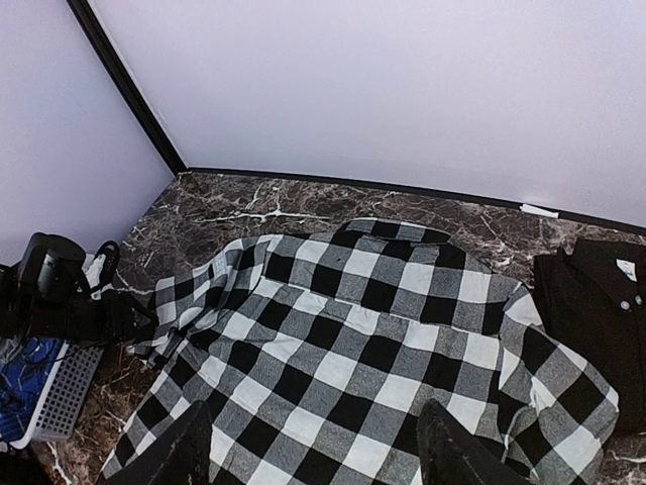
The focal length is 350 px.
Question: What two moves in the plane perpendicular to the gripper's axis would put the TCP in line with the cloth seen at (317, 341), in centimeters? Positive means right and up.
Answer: 0.3, -20.6

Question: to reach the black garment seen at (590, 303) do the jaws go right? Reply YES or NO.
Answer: YES.

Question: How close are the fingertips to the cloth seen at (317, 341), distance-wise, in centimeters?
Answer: 33.7

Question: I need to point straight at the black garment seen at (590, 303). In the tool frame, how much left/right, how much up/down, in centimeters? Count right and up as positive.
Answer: 31.6, -10.6

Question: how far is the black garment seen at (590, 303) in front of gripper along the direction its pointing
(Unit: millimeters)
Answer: 184

